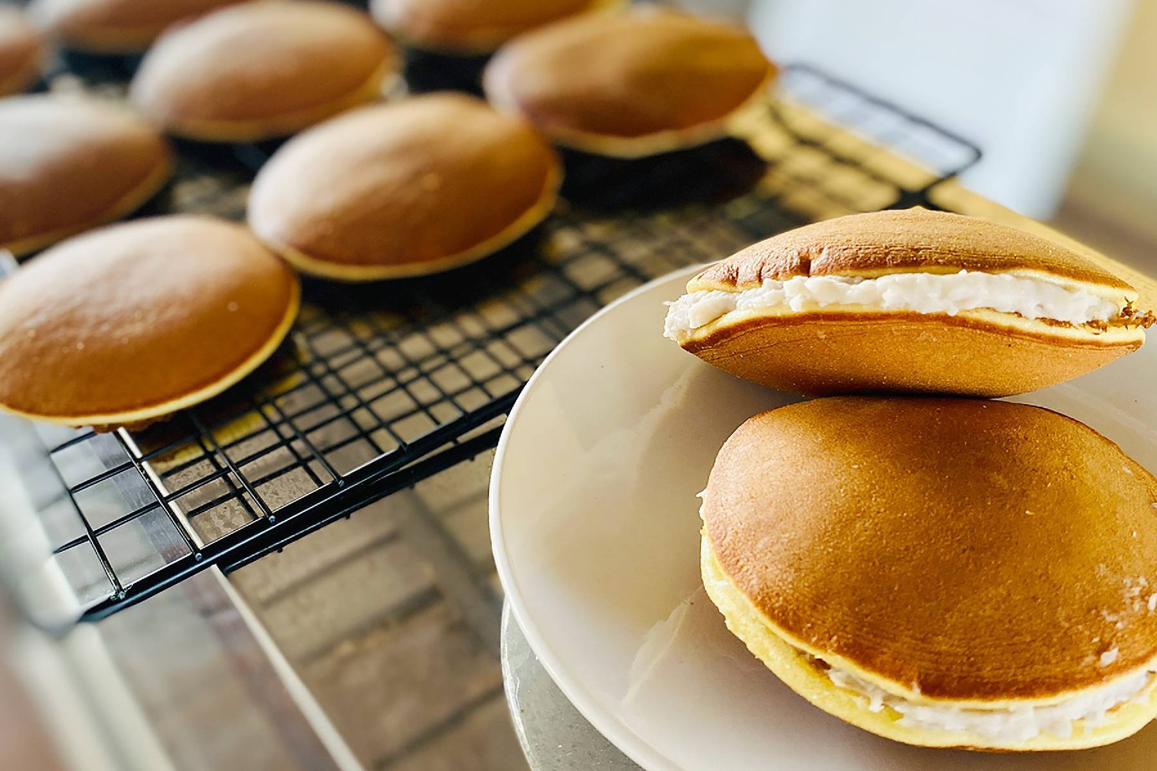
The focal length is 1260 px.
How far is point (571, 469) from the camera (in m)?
0.268
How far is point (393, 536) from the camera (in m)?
0.328
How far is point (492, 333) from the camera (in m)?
0.378
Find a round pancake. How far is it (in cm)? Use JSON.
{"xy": [907, 334], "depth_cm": 23.6}
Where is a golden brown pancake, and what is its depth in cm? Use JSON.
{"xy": [404, 189], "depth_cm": 39.8}
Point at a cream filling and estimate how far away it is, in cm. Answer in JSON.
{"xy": [896, 299], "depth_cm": 23.3}
